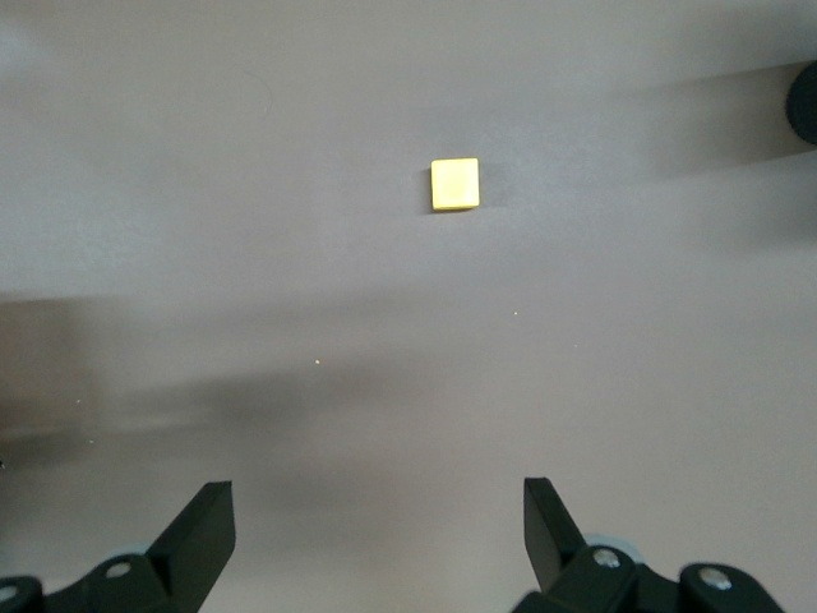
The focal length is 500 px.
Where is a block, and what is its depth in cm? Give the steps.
Location: (455, 184)
Opposite edges: (453, 159), (456, 211)
Apparent span = sqrt((456 - 453)^2 + (211 - 159)^2) = 52 px
Physical span: about 5.3 cm
Distance = focal length * physical span / apparent span = 500 * 5.3 / 52 = 51.0 cm
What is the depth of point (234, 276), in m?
0.583
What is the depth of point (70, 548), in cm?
64.1
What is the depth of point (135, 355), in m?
0.601
